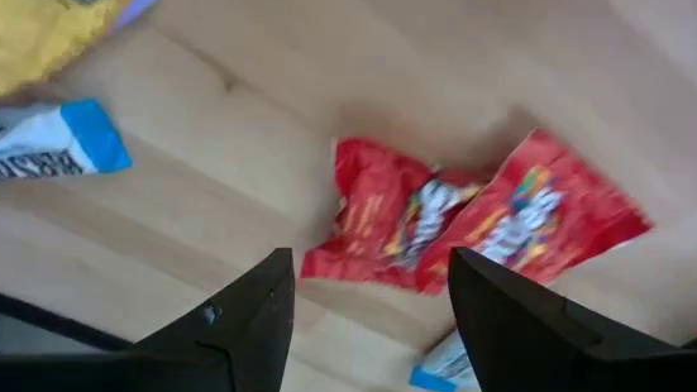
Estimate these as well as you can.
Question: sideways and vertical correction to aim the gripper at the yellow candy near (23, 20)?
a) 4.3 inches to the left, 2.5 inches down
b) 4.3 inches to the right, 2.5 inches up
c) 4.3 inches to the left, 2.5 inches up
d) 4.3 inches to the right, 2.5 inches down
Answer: c) 4.3 inches to the left, 2.5 inches up

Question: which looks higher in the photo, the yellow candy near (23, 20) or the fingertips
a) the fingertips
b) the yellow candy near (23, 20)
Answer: b) the yellow candy near (23, 20)

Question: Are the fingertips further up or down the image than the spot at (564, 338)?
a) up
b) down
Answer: a) up

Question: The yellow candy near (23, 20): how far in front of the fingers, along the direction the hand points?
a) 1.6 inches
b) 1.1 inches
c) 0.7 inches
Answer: a) 1.6 inches

